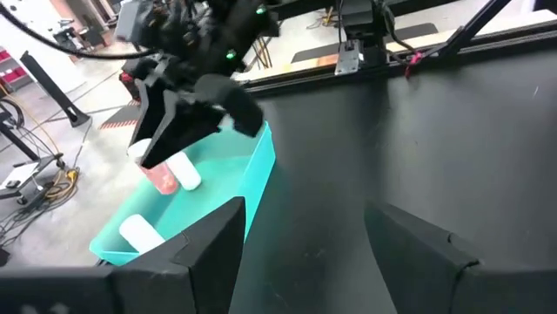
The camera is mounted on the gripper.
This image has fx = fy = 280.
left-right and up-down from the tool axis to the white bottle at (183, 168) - left: 17.3 cm / down: 11.8 cm
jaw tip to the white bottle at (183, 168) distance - 39.6 cm
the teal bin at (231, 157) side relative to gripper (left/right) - left
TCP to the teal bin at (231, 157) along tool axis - 39.9 cm
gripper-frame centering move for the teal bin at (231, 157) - left: 10.5 cm / down: 12.0 cm
